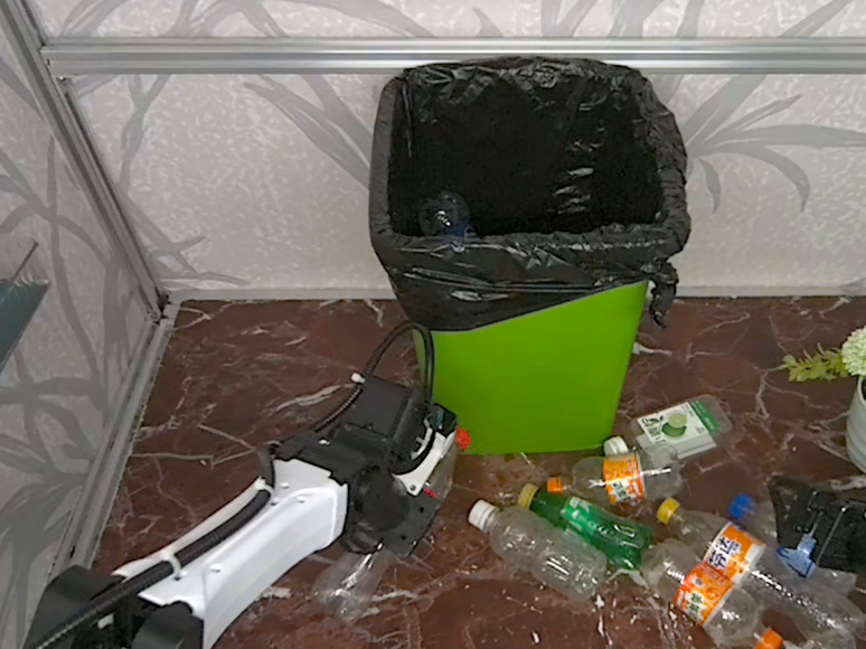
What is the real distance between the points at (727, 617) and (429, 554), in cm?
34.7
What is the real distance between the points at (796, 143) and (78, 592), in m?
0.98
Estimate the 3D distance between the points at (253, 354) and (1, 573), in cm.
40.9
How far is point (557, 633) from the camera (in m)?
0.91
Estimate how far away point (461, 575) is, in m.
0.95
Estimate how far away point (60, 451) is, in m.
1.05
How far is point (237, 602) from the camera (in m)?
0.53
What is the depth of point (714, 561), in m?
0.92
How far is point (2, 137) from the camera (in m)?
0.94
